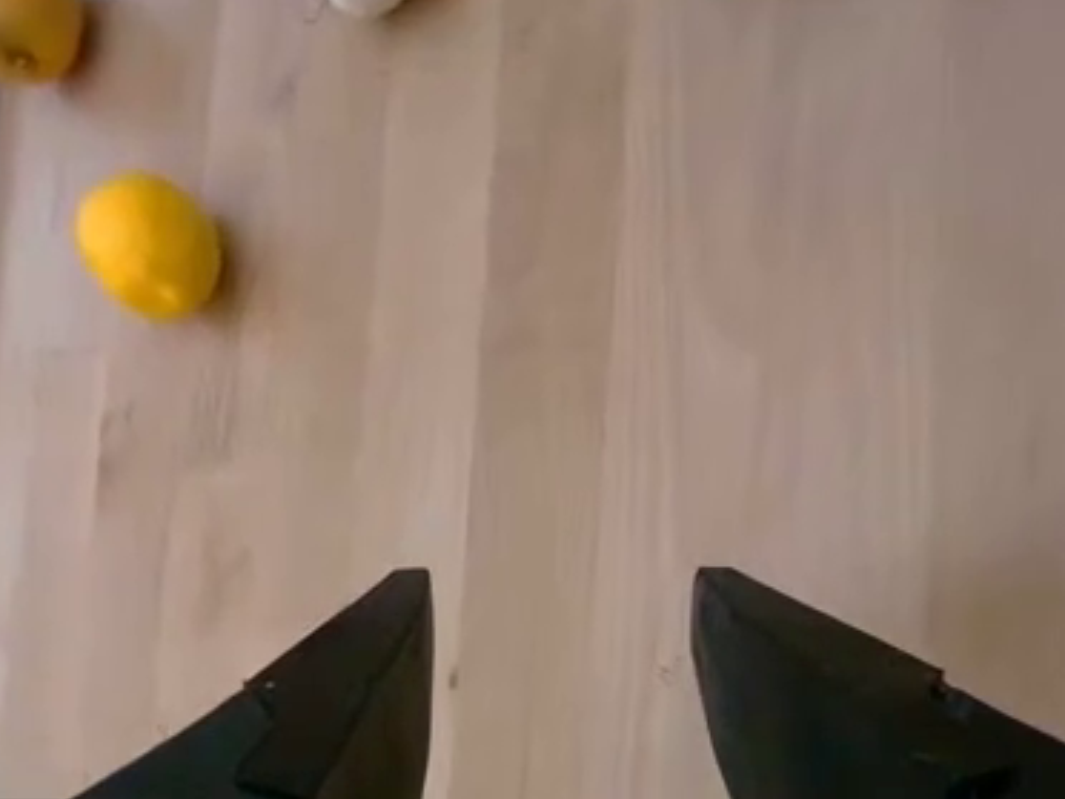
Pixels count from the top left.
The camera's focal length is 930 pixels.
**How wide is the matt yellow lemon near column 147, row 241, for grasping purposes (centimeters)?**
5.9

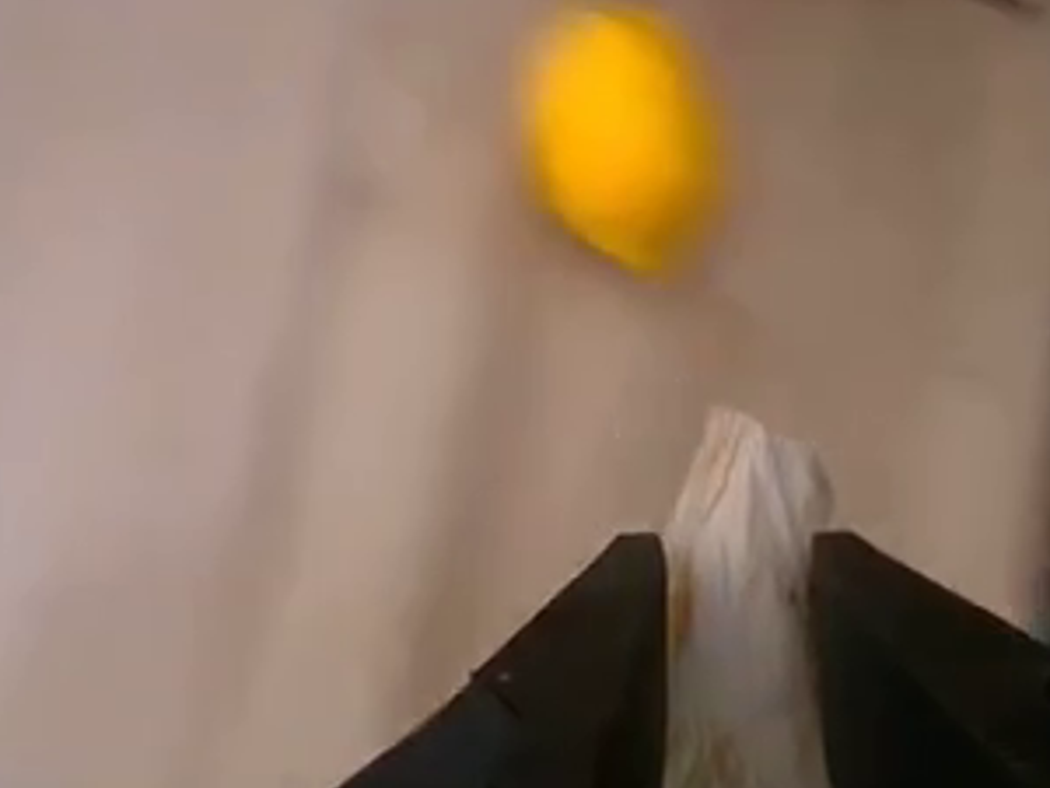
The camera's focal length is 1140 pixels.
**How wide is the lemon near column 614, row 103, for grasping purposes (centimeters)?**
4.7

